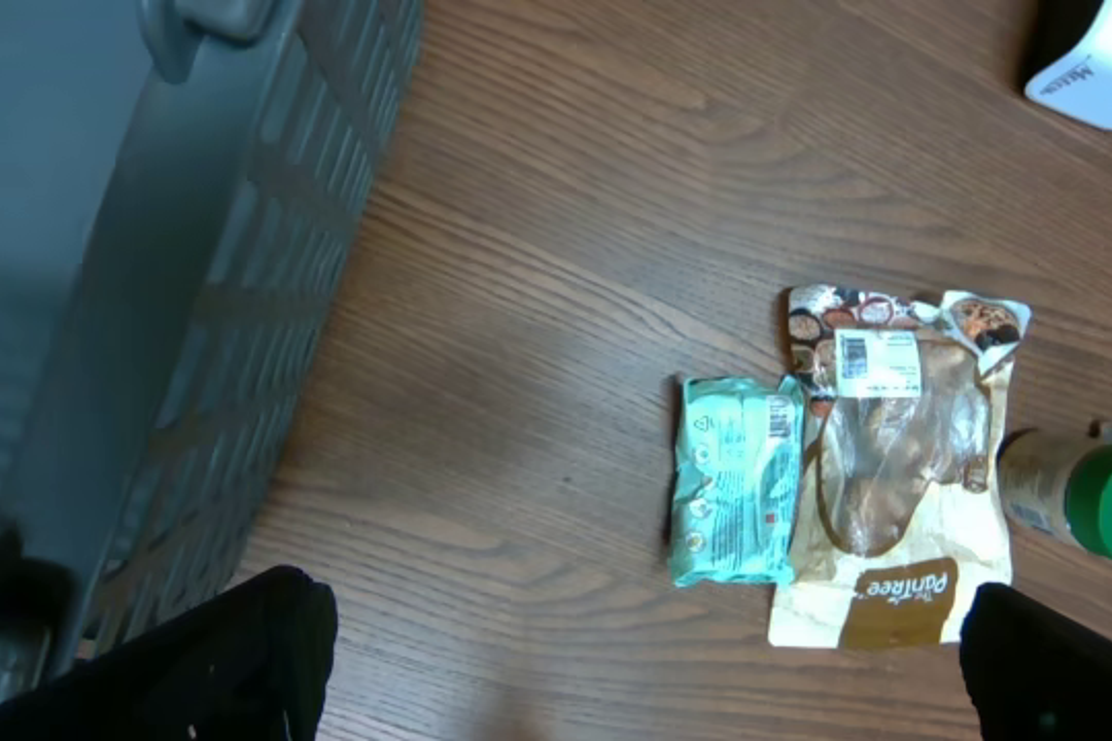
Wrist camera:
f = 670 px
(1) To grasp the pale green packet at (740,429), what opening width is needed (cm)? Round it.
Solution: 7 centimetres
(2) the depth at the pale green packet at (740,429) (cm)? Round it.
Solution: 38 centimetres
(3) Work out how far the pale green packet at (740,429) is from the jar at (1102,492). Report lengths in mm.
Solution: 200 millimetres
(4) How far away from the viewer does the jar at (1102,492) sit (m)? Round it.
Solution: 0.36 metres
